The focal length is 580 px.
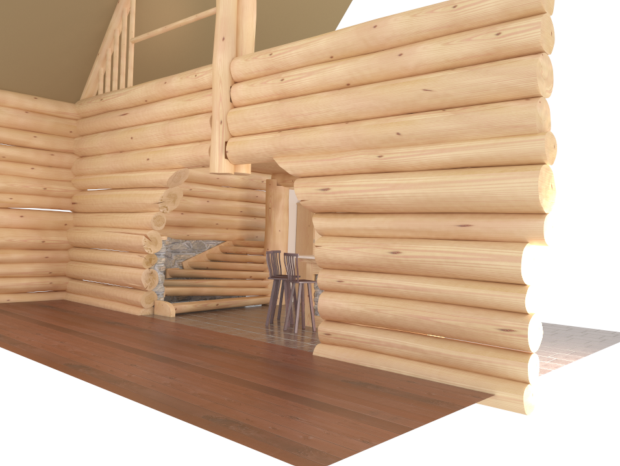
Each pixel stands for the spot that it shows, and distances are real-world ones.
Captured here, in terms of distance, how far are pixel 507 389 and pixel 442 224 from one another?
6.46 ft

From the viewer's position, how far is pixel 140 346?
8044mm

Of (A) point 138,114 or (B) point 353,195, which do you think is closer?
(B) point 353,195

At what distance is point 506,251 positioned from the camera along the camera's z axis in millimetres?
6170

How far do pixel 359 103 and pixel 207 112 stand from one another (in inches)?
137

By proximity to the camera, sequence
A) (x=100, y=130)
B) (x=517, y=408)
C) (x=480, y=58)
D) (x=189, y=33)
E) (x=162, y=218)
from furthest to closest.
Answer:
1. (x=189, y=33)
2. (x=100, y=130)
3. (x=162, y=218)
4. (x=480, y=58)
5. (x=517, y=408)

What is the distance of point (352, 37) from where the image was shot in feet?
25.3

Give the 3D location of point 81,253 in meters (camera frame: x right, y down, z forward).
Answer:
(-4.97, 0.45, 12.57)

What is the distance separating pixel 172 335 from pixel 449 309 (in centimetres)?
449

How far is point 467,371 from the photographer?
647 cm

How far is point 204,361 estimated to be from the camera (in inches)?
284

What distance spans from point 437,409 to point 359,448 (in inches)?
53.7

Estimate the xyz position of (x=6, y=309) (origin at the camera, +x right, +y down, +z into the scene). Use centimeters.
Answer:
(-586, 147, 1116)

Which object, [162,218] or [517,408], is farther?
[162,218]

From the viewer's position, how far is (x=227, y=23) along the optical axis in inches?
371

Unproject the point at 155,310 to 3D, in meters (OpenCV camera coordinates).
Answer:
(-2.97, 1.49, 11.09)

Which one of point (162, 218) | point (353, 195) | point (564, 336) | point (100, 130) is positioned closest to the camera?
point (353, 195)

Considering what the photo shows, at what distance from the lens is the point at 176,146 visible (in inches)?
409

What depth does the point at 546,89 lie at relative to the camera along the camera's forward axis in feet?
20.4

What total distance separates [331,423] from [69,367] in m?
3.41

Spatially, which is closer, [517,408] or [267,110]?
[517,408]

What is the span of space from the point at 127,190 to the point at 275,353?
556 centimetres

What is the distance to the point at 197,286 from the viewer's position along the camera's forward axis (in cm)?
1252
